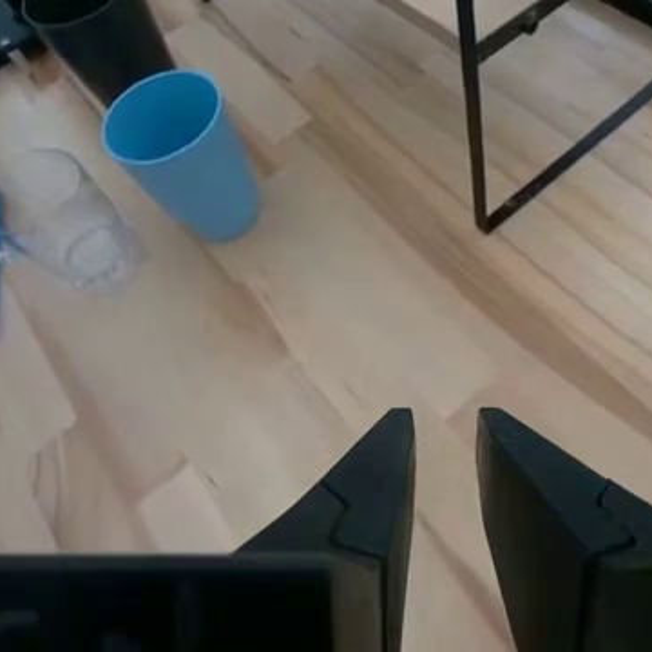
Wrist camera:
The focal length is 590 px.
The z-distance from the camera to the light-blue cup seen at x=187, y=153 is 14.0 inches.
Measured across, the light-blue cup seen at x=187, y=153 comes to 2.8 inches.
